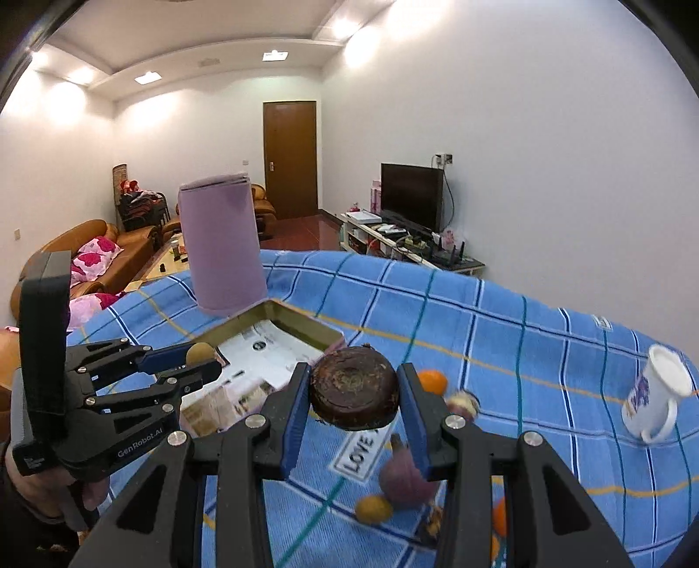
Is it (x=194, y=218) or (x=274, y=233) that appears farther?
(x=274, y=233)

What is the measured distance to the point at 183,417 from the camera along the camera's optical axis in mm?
232

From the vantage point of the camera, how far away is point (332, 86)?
2977 millimetres

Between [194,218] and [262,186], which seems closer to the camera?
[194,218]

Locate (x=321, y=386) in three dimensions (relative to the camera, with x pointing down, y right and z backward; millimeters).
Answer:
(35, -13, -105)

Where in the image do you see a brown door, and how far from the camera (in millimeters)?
[289,160], 3818 millimeters

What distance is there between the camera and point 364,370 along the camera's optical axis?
0.361 feet

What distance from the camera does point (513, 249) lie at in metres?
1.30

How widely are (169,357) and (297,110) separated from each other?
458.7cm

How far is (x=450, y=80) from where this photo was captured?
1.28 metres

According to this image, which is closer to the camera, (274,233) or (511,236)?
(511,236)

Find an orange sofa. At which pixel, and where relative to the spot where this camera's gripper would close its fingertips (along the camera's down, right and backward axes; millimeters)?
(133, 264), offset (-411, -2212, -1877)

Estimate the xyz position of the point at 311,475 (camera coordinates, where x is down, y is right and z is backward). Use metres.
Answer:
(0.153, -0.037, -0.198)

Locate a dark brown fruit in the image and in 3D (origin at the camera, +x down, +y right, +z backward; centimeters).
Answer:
[354, 393], at (3.7, 0.1, -10.2)

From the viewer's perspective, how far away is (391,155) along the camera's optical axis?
7.182ft

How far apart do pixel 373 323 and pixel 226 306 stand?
0.24m

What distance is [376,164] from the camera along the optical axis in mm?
2460

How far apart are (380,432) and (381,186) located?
226.7 centimetres

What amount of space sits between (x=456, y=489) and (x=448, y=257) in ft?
5.20

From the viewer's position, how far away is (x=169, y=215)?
3.28 m
